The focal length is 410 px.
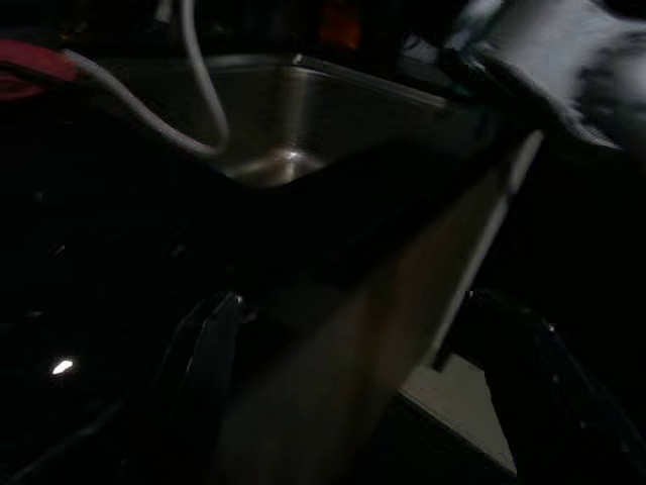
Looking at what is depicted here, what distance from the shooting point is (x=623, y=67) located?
0.517 ft

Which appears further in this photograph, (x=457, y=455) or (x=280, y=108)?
(x=457, y=455)

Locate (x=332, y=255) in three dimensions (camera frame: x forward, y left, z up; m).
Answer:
(0.215, -0.002, -0.009)

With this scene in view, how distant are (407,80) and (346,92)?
10.9cm

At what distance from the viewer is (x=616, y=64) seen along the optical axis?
0.160 m

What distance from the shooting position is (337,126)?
75.9 centimetres

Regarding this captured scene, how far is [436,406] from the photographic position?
3.280 ft

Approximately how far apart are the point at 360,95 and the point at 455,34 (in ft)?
1.825

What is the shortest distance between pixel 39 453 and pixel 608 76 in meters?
0.233

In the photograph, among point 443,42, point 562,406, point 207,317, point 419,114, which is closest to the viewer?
point 562,406

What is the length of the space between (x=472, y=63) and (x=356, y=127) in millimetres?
561

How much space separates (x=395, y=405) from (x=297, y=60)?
80.4 centimetres

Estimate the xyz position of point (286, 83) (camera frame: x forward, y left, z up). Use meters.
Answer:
(0.747, 0.079, 0.286)

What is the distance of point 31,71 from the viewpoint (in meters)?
0.296

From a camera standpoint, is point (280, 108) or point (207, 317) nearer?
point (207, 317)

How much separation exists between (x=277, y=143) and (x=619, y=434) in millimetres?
764

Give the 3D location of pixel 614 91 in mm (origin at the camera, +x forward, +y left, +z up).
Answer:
(160, -113, 58)

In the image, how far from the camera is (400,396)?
100.5 centimetres

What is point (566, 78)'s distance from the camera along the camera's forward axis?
0.565 ft

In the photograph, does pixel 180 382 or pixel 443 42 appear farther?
pixel 443 42

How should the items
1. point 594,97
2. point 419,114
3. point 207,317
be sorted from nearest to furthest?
point 207,317 → point 594,97 → point 419,114

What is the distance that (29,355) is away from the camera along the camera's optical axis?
132 mm

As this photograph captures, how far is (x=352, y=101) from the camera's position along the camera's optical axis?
73.6 centimetres
